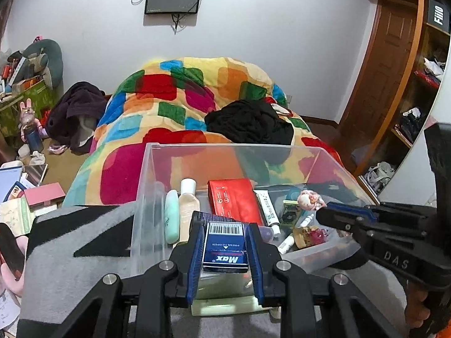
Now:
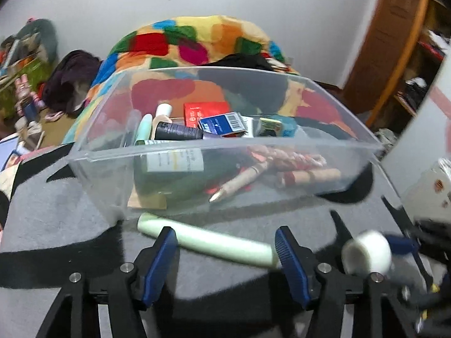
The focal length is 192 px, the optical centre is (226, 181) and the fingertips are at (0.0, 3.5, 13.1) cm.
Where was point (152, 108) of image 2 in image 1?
[175, 181]
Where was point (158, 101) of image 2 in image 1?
[179, 173]
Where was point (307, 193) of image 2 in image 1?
[321, 267]
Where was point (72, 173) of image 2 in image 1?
[103, 251]
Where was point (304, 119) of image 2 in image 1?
[315, 185]
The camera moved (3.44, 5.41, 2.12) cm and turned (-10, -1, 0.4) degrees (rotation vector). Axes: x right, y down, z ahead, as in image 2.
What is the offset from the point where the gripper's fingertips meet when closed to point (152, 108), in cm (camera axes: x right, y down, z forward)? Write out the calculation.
Same point in image 1: (175, 181)
Lens distortion: too large to triangulate
Depth by eye ≈ 22.5 cm
Right of the camera ≈ -9.7 cm
Down from the camera ≈ -9.6 cm
From the fingertips = (right, down, depth) − fingertips = (-9.7, -9.6, 22.5) − (0.0, 3.5, 13.1) = (-9.7, -13.1, 9.4) cm
If I closed now, would that point be between the fingertips? no
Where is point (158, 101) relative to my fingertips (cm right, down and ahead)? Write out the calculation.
Same point in image 1: (179, 173)
Lens distortion: too large to triangulate
Depth by eye ≈ 22.0 cm
Right of the camera ≈ -8.8 cm
Down from the camera ≈ -10.3 cm
From the fingertips = (right, down, depth) − fingertips = (-8.8, -10.3, 22.0) − (0.0, 3.5, 13.1) = (-8.8, -13.8, 8.9) cm
If I closed now, would that point be between the fingertips? no
